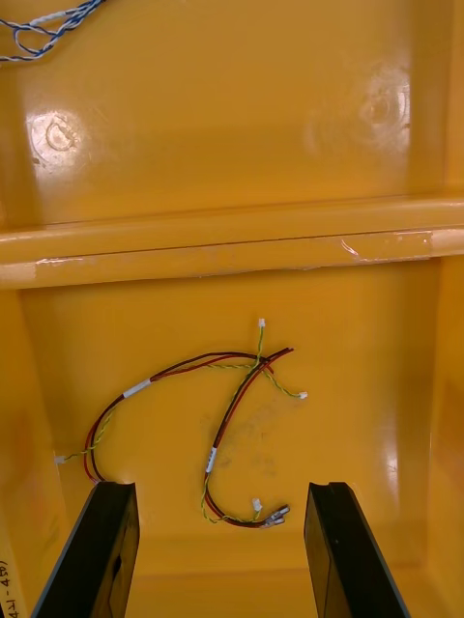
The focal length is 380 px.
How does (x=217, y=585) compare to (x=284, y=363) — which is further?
(x=217, y=585)

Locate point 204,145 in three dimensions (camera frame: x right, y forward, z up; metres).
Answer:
(-0.013, 0.251, 0.108)

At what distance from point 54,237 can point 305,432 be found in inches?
8.89

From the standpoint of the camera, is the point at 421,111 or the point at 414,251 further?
the point at 421,111

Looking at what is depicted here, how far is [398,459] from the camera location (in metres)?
0.30

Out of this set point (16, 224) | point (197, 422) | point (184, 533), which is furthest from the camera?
point (184, 533)

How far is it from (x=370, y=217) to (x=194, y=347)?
15.0cm

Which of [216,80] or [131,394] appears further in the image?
[131,394]

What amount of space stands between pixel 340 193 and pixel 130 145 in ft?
0.47

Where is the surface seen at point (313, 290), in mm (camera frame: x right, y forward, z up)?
(64, 272, 13)

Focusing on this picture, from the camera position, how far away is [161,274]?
0.21m

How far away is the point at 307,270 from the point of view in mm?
269

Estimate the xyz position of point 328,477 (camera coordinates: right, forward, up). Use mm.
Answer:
(85, 307, -137)

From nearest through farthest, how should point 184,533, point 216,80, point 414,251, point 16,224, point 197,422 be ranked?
point 414,251 < point 216,80 < point 16,224 < point 197,422 < point 184,533

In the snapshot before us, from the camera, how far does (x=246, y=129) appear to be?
248 millimetres

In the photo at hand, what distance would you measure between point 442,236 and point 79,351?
24.9cm

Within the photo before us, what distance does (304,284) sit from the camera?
27.1 cm

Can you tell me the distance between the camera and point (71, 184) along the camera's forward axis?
0.26 metres

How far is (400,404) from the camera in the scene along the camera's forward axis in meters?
0.29

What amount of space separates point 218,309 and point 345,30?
195 mm

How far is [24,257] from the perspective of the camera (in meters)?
0.20

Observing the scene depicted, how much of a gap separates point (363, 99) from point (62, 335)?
26.4 cm

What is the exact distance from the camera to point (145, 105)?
24.5cm
